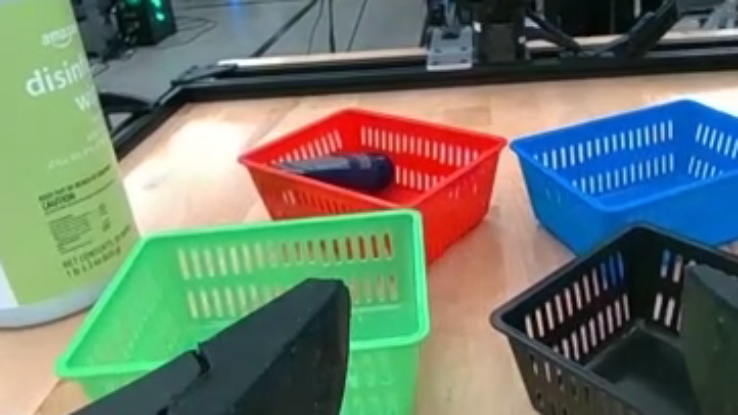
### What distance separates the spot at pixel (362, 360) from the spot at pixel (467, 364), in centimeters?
7.8 cm

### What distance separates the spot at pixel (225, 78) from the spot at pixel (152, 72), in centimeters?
261.3 cm

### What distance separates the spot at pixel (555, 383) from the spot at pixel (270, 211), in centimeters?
26.7 cm

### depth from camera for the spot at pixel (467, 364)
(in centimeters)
34.6 cm

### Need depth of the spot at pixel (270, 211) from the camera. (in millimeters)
488 mm

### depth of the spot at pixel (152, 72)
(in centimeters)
329.0 cm

